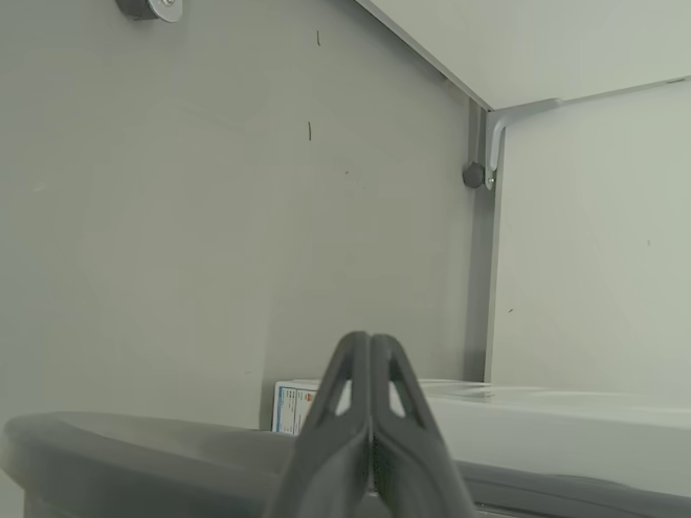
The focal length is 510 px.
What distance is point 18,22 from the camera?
52.2cm

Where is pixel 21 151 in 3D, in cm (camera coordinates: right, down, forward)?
(-30.4, -10.1, 50.6)

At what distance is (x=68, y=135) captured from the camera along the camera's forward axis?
539mm

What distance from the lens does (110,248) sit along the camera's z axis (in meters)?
0.55

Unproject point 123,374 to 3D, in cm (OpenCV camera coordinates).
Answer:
(-23.0, 12.2, 54.0)

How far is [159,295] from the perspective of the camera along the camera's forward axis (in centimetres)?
58.4

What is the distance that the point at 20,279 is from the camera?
1.591 feet

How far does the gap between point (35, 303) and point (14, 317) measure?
22 mm

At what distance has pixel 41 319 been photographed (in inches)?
19.40

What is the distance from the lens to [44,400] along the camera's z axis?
1.577 feet

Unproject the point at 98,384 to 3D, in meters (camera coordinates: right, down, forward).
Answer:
(-0.247, 0.128, 0.521)

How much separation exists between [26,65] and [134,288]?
23.9 centimetres

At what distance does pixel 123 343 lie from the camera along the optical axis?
54.6 centimetres

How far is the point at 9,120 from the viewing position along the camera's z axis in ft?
1.65
